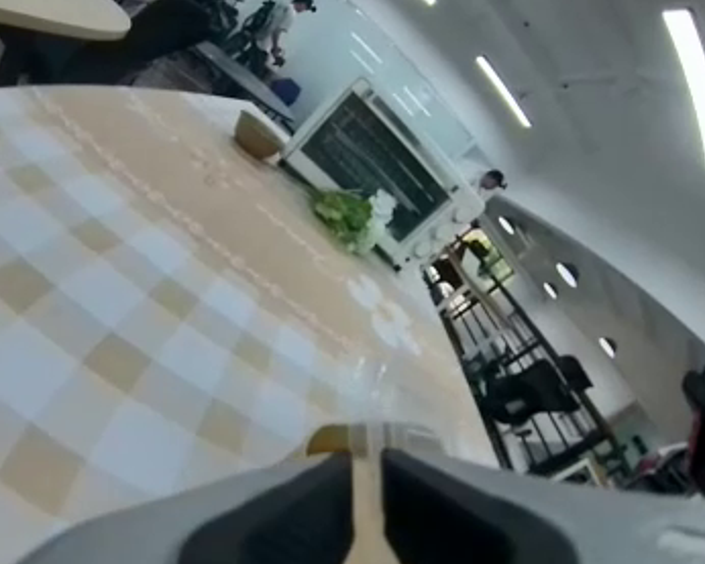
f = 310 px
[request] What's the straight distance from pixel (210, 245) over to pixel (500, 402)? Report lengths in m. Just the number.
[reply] 2.53
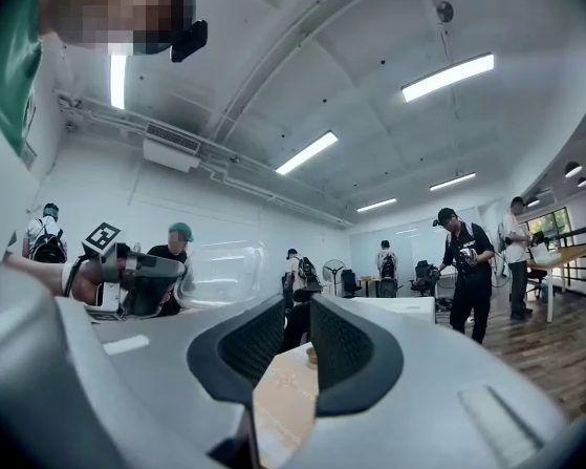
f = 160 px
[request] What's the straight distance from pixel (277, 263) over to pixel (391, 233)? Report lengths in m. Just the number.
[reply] 3.70
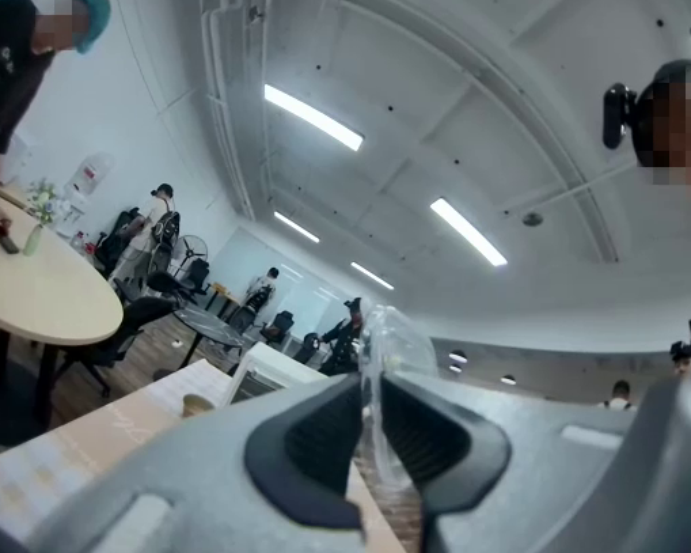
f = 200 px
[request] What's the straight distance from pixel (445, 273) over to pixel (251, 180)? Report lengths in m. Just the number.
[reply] 5.23
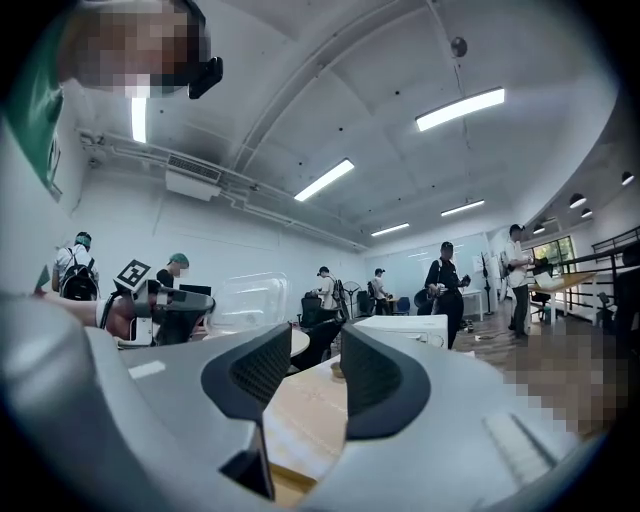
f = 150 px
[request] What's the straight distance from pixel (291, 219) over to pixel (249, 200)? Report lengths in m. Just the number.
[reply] 1.07
